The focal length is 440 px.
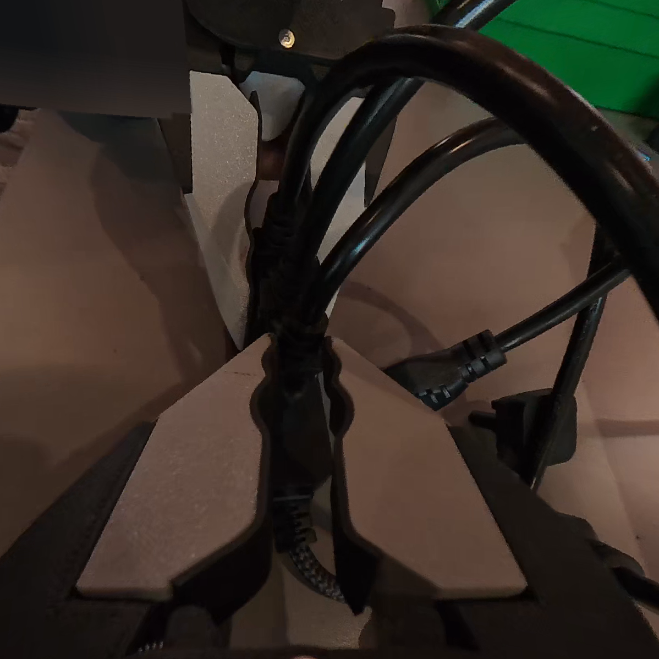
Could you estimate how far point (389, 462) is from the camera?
0.273 ft

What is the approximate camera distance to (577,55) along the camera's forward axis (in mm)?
434

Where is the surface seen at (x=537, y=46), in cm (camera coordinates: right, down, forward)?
(17.4, -23.4, 42.3)

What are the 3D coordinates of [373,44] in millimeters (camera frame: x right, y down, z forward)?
(8, -57, 99)

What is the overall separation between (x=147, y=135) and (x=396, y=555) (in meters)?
0.307

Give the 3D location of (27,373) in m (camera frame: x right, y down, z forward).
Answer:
(-0.135, 0.021, 0.187)

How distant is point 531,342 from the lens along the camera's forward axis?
0.279m

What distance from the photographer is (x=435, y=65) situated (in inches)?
3.28

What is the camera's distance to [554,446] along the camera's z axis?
195 millimetres

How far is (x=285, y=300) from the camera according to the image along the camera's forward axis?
0.151 metres

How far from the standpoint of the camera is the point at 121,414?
188 millimetres

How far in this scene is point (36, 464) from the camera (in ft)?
0.547

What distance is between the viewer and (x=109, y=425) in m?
0.184
